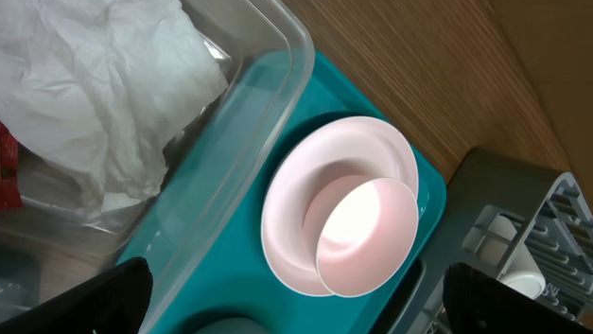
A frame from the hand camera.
Any idea how far the spot at pixel [94, 213] is from the spot at pixel [70, 270] (centimetres)? Answer in JSON.
=> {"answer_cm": 6.0}
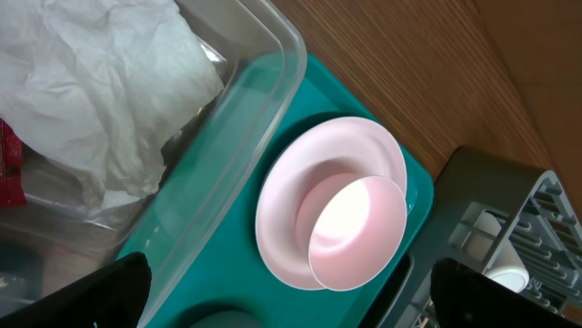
Any idea how far the spot at pixel [296, 240] is from the spot at pixel [509, 117] (centimetres)? Answer in JSON.
=> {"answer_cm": 39.2}
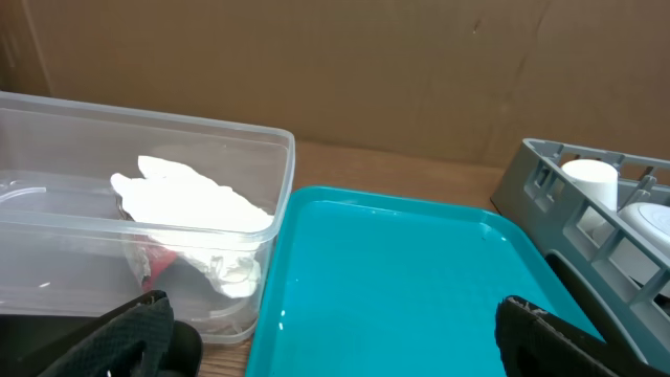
Any idea how far the spot at pixel [560, 347] is from the spot at pixel [266, 237] (centimetres)? Answer in JSON.
=> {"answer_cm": 16.9}
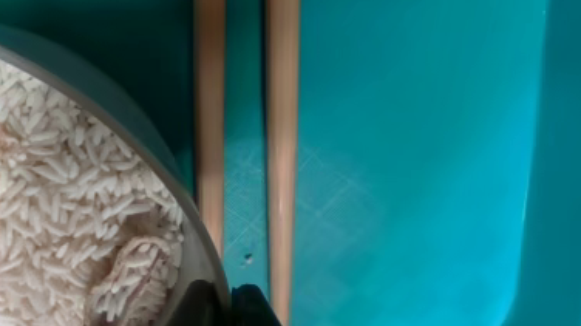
Any idea how far the spot at pixel [173, 215] is from the spot at pixel [360, 294] (centimetres)? Answer in JSON.
=> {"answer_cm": 6.4}
